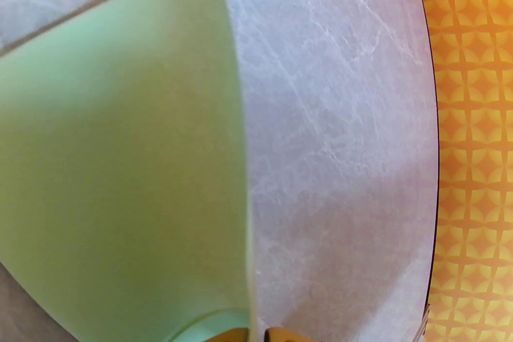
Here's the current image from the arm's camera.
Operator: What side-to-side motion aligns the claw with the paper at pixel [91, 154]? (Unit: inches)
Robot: left: 1.4 inches
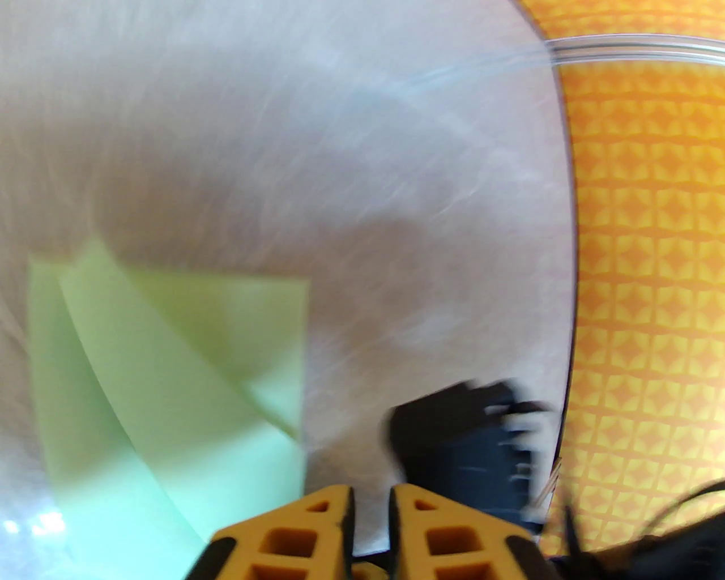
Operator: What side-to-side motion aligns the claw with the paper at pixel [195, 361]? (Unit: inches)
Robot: left: 1.8 inches
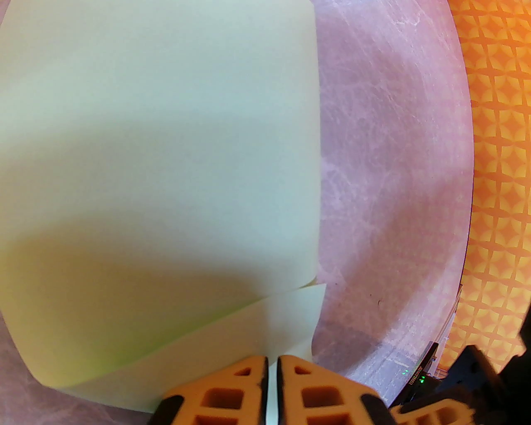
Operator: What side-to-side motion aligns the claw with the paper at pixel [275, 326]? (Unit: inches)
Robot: right: 0.4 inches
